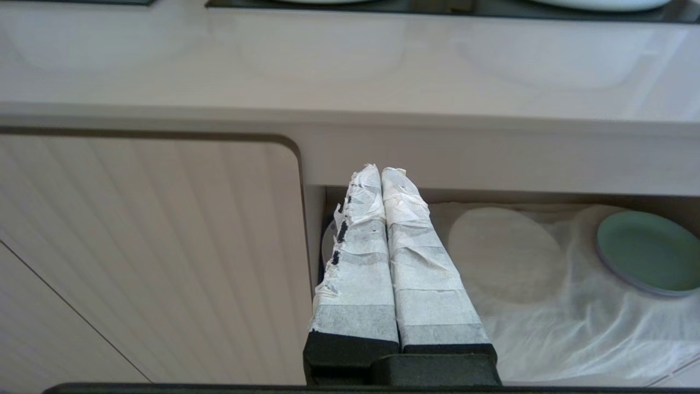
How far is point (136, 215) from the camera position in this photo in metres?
0.42

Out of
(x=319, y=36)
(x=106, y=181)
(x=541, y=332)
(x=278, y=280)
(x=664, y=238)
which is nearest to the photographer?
(x=106, y=181)

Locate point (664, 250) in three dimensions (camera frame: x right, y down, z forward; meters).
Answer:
(0.659, 0.103, 0.744)

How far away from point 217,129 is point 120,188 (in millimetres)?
145

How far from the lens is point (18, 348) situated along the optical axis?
0.72 meters

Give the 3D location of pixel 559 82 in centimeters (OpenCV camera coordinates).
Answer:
(22.2, -12.7, 37.9)

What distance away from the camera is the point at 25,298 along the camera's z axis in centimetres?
57.0

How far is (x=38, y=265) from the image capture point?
1.645 feet

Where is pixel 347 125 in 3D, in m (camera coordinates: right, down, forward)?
(-0.004, -0.072, 0.335)

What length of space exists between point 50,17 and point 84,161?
252 millimetres

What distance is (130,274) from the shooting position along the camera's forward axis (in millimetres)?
513

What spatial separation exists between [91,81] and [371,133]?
0.28m

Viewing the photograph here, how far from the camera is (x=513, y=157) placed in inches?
14.25

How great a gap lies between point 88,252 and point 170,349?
326 mm

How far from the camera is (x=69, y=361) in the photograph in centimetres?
76.9

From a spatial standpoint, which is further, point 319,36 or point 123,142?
point 319,36

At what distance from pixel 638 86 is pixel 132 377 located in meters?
1.07

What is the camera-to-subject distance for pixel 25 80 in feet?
1.14

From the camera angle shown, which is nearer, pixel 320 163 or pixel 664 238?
pixel 320 163

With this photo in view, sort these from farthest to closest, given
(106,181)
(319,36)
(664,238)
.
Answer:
(664,238) → (319,36) → (106,181)

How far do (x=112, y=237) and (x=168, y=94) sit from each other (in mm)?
229

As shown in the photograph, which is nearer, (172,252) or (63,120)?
(63,120)

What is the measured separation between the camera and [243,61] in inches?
15.33
